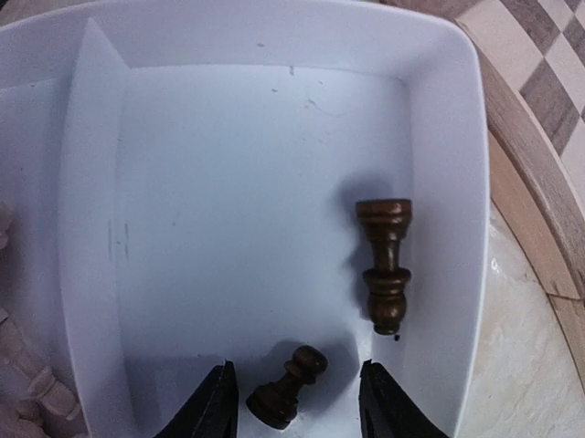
<question>How far must I translate sideways so my jaws align with the white plastic tray seen at (x=226, y=131)?
A: left by 22 millimetres B: right by 22 millimetres</question>
<answer>A</answer>
<question>Give me the in-plane correction for aiming the gripper at the toppled dark pawn seen at (x=272, y=401).</question>
<answer>left by 8 millimetres and down by 5 millimetres</answer>
<question>To get the white plastic tray seen at (x=226, y=131) straight ahead of the gripper, up or down in its camera view?
A: down B: up</question>
<answer>B</answer>
<question>I need the approach-axis distance from the fingertips to the white plastic tray seen at (x=226, y=131).
A: 24 millimetres B: 37 millimetres C: 55 millimetres D: 83 millimetres</question>
<answer>B</answer>
